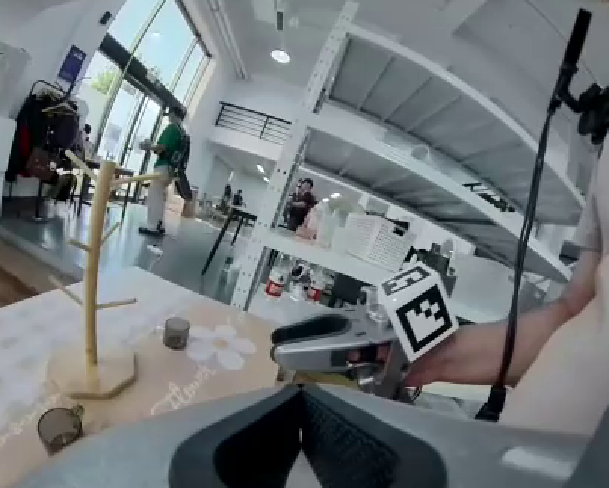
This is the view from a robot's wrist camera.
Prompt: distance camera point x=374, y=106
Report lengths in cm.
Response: 118 cm

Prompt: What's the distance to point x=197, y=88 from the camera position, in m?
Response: 4.91 m

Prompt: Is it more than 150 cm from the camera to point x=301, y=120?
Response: No

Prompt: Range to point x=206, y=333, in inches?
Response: 21 in

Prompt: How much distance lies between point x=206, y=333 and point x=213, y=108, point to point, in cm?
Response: 664 cm

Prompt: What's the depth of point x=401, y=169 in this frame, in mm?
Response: 784 mm

